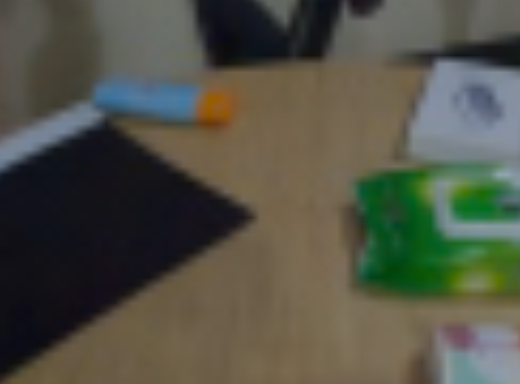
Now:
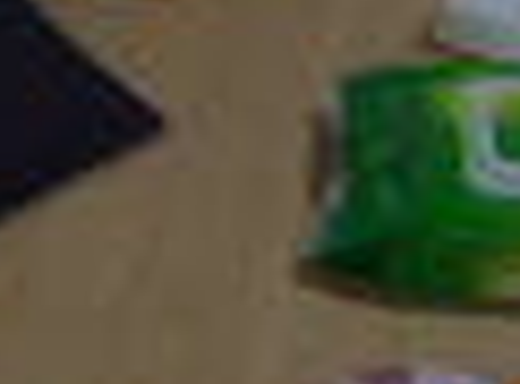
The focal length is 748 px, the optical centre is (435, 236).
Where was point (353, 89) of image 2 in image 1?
[365, 187]
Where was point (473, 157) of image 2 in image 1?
[440, 219]
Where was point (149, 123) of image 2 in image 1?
[243, 214]
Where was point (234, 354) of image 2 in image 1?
[327, 328]
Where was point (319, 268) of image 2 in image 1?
[366, 283]
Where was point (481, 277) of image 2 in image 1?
[454, 281]
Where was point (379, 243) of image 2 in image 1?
[396, 267]
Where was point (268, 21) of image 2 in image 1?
[295, 147]
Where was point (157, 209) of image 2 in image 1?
[263, 261]
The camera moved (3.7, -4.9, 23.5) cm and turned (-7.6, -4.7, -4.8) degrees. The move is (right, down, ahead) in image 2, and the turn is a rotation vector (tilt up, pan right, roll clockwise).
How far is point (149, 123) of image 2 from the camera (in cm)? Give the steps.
In image 1: (243, 214)
Lens distortion: too large to triangulate
Depth by eye ≈ 32.9 cm
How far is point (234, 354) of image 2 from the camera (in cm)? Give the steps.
In image 1: (327, 328)
Lens distortion: too large to triangulate
Depth by eye ≈ 24.9 cm
